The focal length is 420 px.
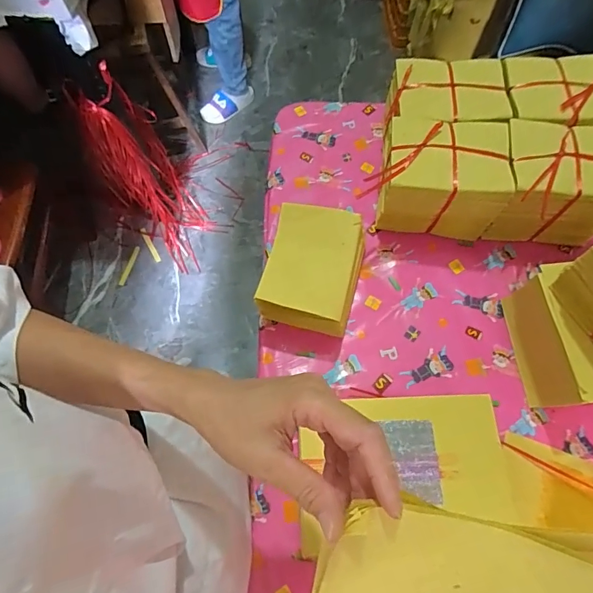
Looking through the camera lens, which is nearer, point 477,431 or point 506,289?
point 477,431

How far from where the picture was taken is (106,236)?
152.9cm

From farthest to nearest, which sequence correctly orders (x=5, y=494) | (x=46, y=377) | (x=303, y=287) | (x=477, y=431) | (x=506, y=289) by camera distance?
(x=506, y=289) > (x=303, y=287) > (x=477, y=431) > (x=46, y=377) > (x=5, y=494)

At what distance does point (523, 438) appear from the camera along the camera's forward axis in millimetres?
553

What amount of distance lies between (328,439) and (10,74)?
133.4 cm

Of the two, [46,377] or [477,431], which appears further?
[477,431]

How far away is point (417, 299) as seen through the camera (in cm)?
63.1

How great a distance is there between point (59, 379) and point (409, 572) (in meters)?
0.255

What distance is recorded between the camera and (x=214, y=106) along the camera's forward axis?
64.54 inches

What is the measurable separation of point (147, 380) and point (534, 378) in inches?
20.68

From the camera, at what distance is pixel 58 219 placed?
1634 millimetres

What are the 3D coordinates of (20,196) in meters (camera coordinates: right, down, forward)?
(-0.710, -0.258, 1.082)

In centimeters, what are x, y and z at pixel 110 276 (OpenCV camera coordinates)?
(-63.3, -6.9, 143.0)

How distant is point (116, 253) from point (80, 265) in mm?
132

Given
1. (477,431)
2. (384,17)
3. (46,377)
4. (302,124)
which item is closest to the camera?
(46,377)

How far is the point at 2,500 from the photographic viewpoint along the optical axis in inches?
7.25

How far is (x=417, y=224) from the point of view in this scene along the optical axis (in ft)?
2.109

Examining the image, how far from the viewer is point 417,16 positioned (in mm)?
1496

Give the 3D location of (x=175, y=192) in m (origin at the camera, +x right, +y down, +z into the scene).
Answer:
(-0.435, -0.376, 1.513)

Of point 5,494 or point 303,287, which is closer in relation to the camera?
point 5,494

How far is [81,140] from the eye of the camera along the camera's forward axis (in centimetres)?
149.9

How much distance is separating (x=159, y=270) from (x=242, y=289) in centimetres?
30.3

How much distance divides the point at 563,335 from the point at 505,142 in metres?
0.267
